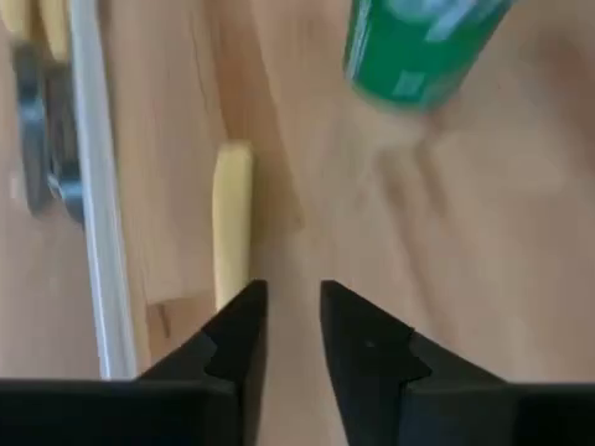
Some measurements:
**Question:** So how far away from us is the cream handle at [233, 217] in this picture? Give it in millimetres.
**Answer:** roughly 206 millimetres

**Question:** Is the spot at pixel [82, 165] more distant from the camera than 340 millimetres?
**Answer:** no

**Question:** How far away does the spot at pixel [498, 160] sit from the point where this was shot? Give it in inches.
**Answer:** roughly 8.5 inches

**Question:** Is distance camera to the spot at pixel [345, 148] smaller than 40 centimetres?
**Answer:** yes

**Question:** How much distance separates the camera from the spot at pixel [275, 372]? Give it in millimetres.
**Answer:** roughly 187 millimetres

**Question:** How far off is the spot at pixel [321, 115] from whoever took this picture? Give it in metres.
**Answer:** roughly 0.224 metres

